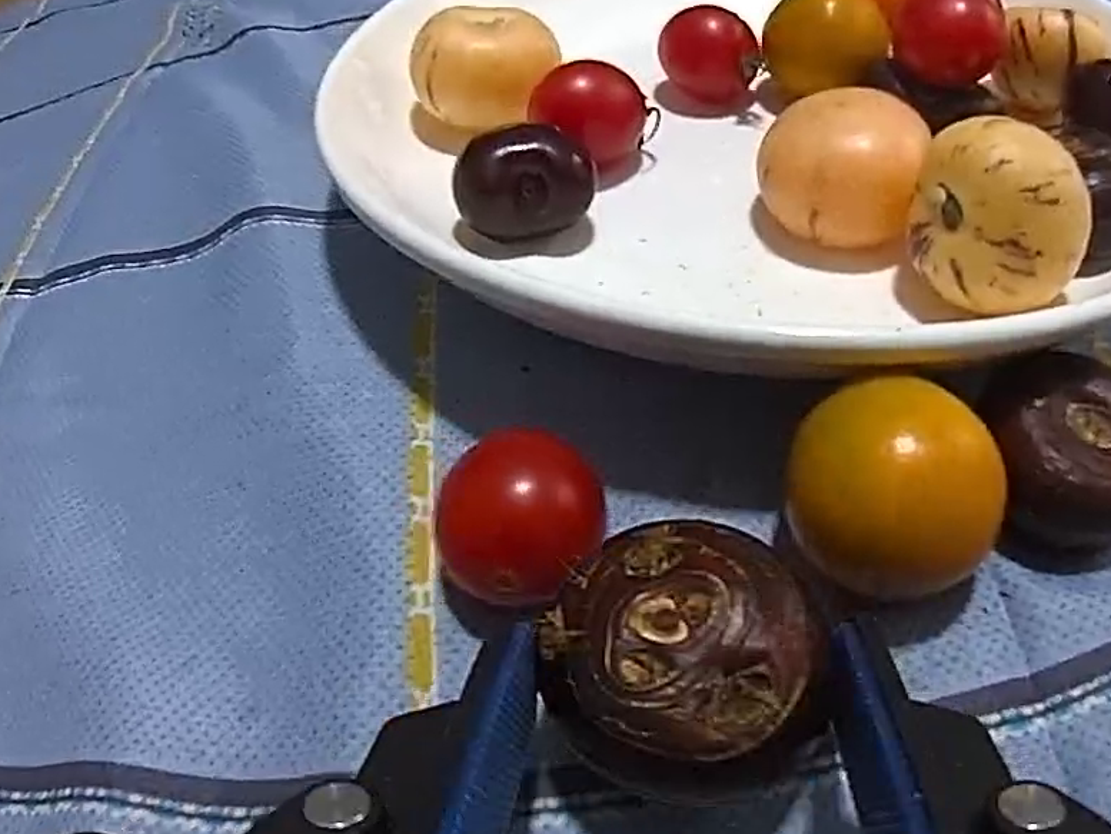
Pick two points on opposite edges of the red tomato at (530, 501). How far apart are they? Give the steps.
Actual span ≈ 3.0 cm
Opposite edges: (456, 582), (577, 450)
Span in the image = sqrt((577 - 456)^2 + (582 - 450)^2) = 179 px
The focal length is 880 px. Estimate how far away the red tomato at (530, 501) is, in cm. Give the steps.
Distance from the camera = focal length * actual span / span in the image = 880 * 3.0 / 179 = 14.7 cm
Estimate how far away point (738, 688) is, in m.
0.11
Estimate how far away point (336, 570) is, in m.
0.16
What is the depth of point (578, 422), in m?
0.18
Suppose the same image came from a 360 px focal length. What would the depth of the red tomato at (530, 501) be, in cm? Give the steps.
Distance from the camera = focal length * actual span / span in the image = 360 * 3.0 / 179 = 6.0 cm
